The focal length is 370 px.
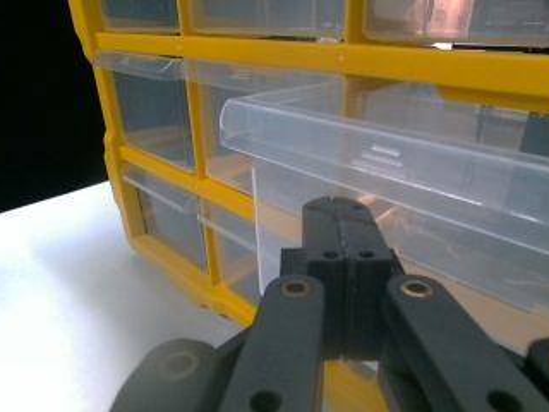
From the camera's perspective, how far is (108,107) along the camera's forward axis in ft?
1.089

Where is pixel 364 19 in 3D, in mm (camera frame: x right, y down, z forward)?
(36, -74, 146)

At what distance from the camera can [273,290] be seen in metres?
0.073

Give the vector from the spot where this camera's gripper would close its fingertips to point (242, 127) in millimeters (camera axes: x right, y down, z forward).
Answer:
(-29, -38, 40)

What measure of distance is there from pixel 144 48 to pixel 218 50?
0.081 meters

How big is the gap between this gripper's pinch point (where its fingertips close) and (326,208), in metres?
0.013

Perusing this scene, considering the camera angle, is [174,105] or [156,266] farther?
[156,266]

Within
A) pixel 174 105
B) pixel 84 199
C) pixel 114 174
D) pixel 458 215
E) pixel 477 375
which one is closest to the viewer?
pixel 477 375

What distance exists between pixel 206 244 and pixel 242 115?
0.169m

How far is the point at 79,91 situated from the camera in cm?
71.1

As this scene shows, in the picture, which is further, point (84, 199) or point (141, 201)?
point (84, 199)

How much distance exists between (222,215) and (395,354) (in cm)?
19.2

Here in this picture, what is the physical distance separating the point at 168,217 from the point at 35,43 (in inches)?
20.14

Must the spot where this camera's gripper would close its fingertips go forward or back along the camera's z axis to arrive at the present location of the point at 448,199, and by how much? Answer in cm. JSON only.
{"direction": "back", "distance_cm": 2.5}

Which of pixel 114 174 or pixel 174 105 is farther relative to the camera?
pixel 114 174

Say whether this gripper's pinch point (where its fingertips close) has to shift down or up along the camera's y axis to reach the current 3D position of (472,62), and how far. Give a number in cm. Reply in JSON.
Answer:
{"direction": "up", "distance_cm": 5.4}

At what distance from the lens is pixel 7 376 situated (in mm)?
269

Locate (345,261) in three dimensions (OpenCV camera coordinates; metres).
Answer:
(0.016, 0.013, 0.085)

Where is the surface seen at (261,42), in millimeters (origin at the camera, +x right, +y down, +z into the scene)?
(-6, -81, 186)

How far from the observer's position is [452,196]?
86 millimetres

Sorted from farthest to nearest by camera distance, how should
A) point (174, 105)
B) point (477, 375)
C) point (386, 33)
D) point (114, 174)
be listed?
point (114, 174) > point (174, 105) > point (386, 33) > point (477, 375)

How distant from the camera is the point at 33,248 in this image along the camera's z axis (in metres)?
0.422

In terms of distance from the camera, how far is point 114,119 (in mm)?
336

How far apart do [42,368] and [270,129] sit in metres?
0.256

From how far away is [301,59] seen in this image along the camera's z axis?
169 millimetres

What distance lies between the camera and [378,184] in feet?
0.335

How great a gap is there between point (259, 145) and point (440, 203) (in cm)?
7.6
